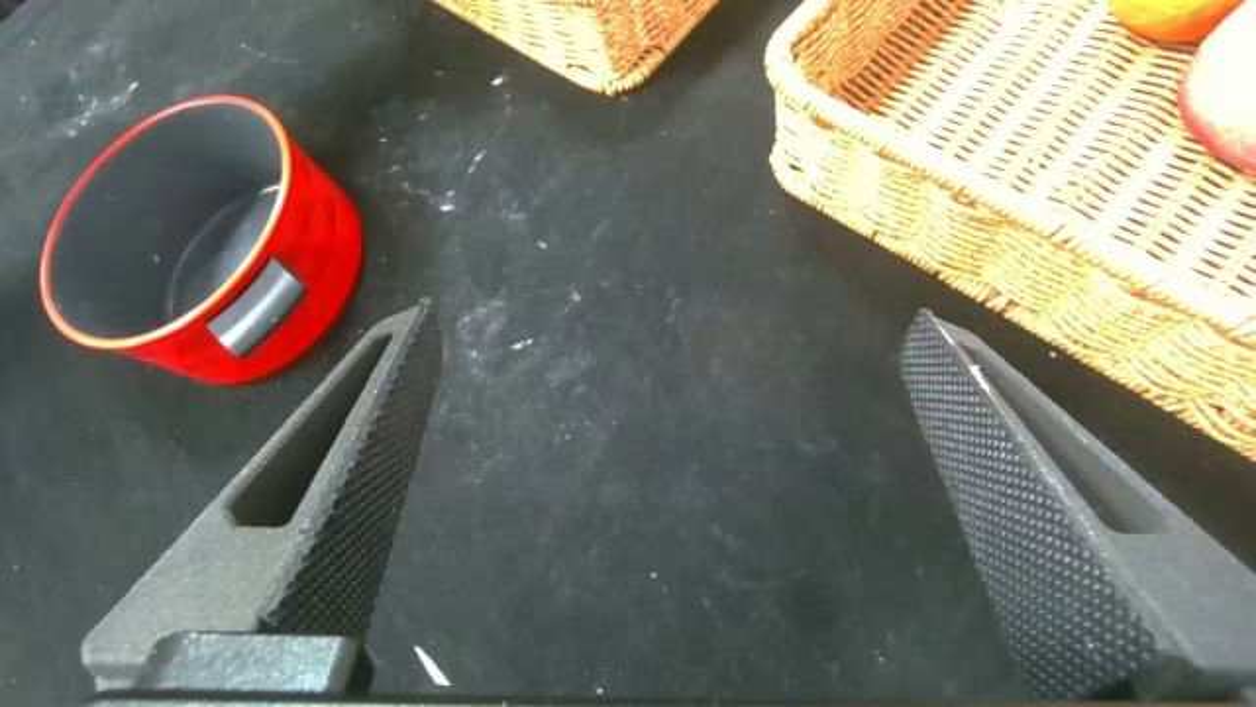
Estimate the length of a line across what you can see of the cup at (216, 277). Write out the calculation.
Actual size: about 15.6 cm
Edge pixels: (102, 153), (292, 360)
Size in pixels = sqrt((292 - 102)^2 + (360 - 153)^2) = 281 px
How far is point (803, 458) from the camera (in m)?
0.266
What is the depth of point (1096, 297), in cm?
21.9
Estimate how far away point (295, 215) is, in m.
0.308
